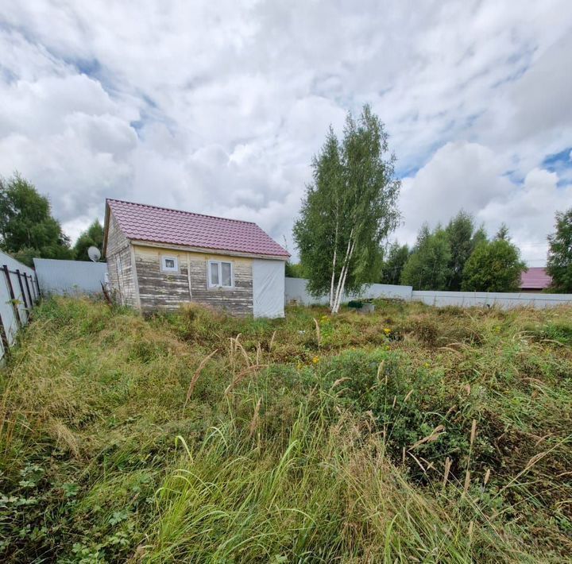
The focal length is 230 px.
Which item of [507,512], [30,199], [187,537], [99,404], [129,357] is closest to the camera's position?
[187,537]

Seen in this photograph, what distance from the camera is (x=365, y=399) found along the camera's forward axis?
2.50 metres

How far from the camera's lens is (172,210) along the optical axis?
9555 millimetres

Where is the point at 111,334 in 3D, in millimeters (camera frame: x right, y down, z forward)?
(-3498, 1044, 4590)

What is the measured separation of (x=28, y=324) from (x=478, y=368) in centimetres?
875

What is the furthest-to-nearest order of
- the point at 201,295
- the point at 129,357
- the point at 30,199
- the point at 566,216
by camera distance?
1. the point at 30,199
2. the point at 566,216
3. the point at 201,295
4. the point at 129,357

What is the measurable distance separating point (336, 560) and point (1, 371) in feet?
12.7

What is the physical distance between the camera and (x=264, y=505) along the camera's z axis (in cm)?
145

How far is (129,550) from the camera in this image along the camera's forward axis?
1253mm

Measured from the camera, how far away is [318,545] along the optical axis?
4.33ft

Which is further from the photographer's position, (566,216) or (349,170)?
(566,216)

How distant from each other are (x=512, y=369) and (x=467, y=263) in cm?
2027

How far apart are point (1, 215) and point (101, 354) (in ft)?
81.8

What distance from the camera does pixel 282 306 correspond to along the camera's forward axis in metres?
10.3

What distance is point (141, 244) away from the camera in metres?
7.42

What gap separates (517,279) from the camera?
17906 millimetres

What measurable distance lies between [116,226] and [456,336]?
1186 cm

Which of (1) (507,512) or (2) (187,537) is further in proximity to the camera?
(1) (507,512)

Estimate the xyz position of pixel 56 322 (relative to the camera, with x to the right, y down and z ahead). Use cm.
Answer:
(-524, 91, 521)

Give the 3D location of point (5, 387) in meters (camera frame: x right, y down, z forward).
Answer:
(-2.94, 1.10, 2.39)

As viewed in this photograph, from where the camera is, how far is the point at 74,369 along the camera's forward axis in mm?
2943

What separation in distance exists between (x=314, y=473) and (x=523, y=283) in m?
32.7
